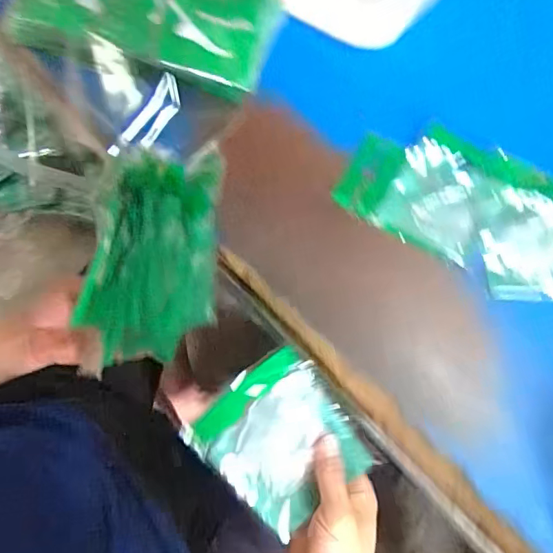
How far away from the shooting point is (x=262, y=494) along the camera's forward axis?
1.247 ft

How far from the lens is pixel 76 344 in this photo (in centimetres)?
42.2

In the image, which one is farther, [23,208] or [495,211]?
[23,208]

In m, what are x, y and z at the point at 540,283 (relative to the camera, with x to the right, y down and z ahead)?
(0.256, 0.007, 0.459)

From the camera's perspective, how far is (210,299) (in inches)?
14.02

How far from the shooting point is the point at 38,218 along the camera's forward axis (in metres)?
1.224

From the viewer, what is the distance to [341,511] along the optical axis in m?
0.360

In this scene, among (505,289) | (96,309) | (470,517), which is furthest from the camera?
(505,289)

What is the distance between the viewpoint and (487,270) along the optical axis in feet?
1.537

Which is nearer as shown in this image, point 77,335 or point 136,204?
point 136,204

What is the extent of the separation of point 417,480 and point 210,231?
277mm

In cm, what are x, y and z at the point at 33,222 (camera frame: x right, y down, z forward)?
(-65.1, -14.4, 122.6)

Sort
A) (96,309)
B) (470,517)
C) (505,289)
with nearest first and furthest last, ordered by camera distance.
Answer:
1. (96,309)
2. (470,517)
3. (505,289)

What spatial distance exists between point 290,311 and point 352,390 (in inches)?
3.51

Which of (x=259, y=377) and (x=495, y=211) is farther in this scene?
(x=495, y=211)

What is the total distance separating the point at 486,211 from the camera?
18.90 inches

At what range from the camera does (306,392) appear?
0.392m

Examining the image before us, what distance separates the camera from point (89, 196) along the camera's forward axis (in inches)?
48.03

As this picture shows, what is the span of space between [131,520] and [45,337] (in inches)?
8.15

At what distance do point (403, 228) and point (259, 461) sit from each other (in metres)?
0.261

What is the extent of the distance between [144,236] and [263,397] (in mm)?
160

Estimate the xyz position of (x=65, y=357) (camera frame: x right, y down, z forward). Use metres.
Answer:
(-0.196, 0.076, 0.425)

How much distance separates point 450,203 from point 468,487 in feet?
0.877
